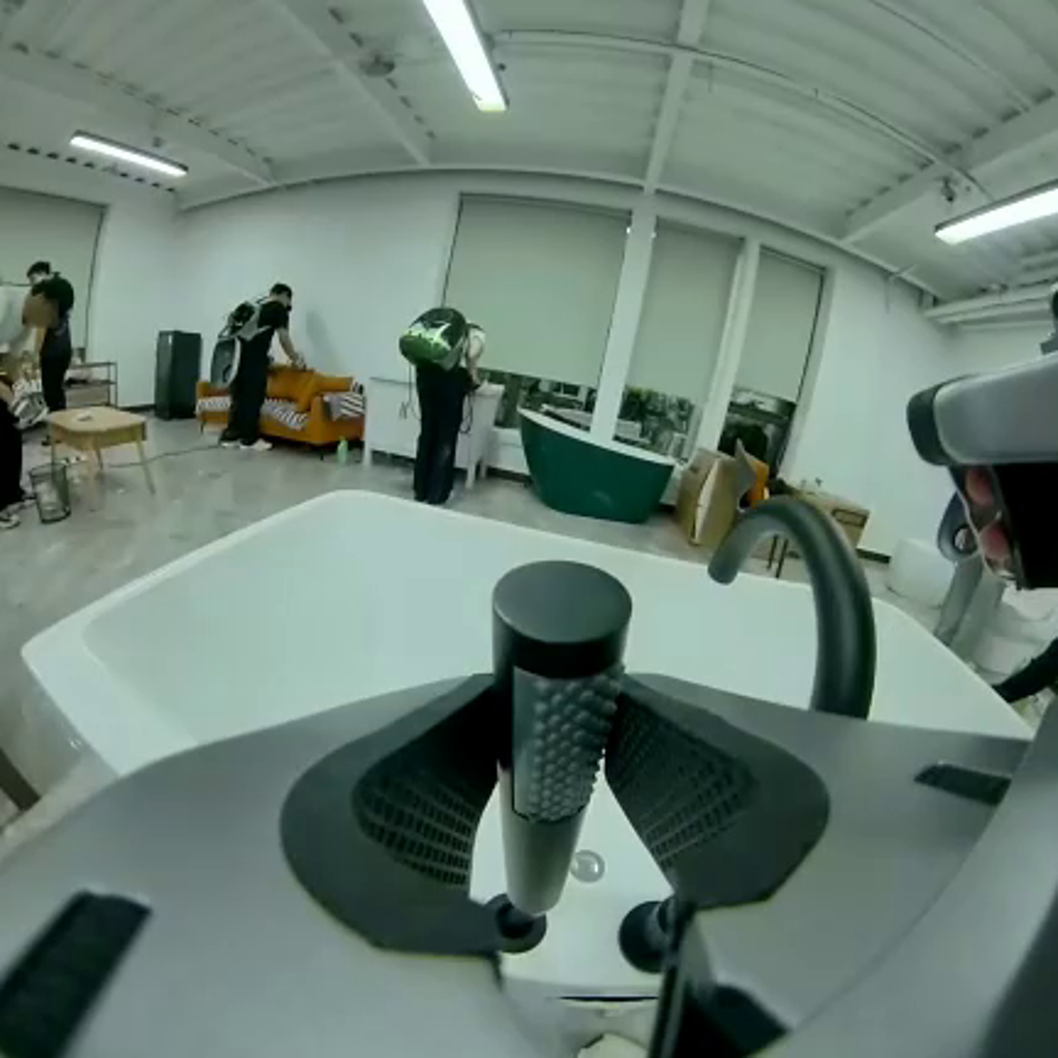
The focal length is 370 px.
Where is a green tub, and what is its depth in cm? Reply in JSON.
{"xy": [581, 476], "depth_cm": 247.5}
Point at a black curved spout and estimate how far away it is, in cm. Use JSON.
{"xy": [843, 606], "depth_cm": 11.5}
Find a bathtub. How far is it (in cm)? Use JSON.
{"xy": [348, 598], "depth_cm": 77.5}
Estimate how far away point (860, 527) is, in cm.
243.8
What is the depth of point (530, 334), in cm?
301.2
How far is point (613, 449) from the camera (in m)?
2.44
